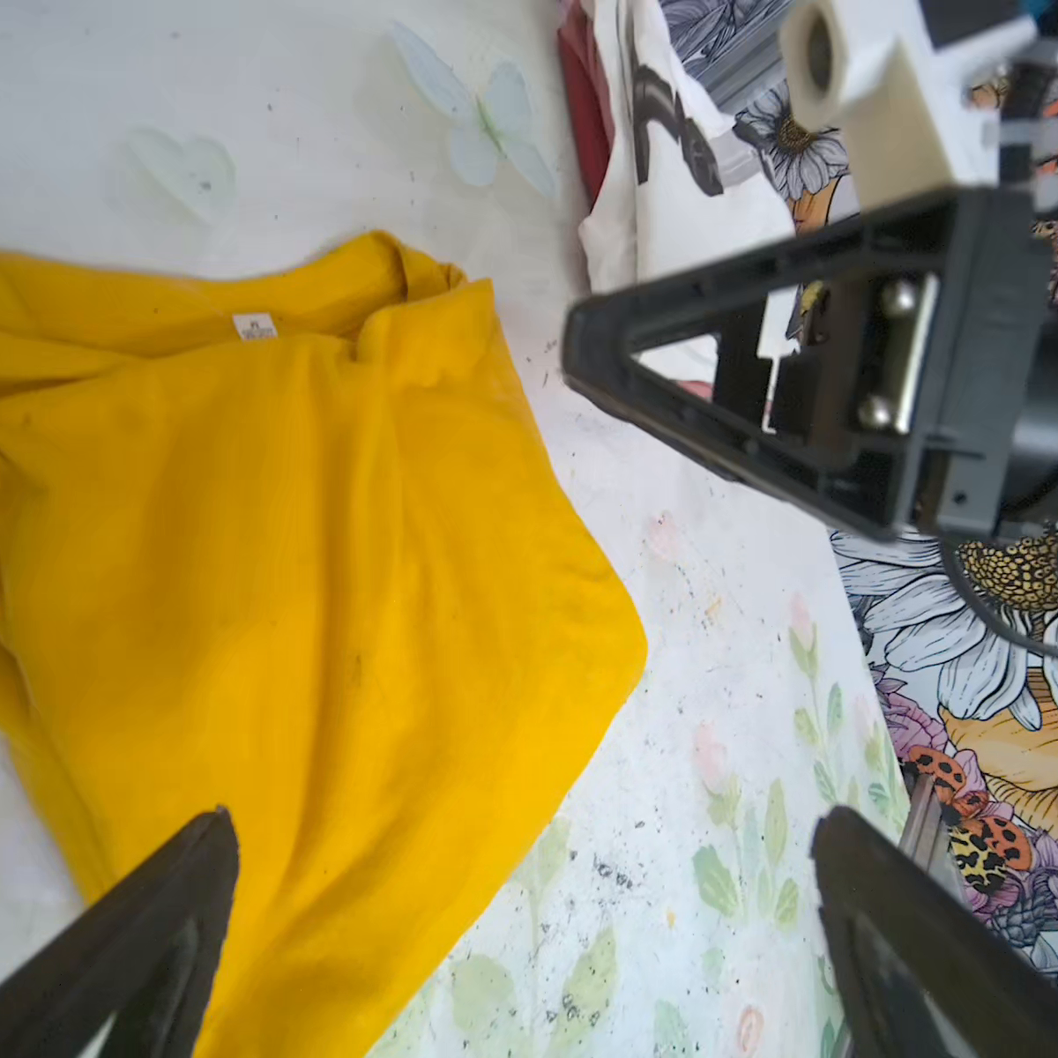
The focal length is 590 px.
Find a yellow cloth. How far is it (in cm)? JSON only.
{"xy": [246, 567], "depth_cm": 17.7}
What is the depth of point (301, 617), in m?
0.184
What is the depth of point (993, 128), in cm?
15.7
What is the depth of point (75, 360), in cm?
17.0
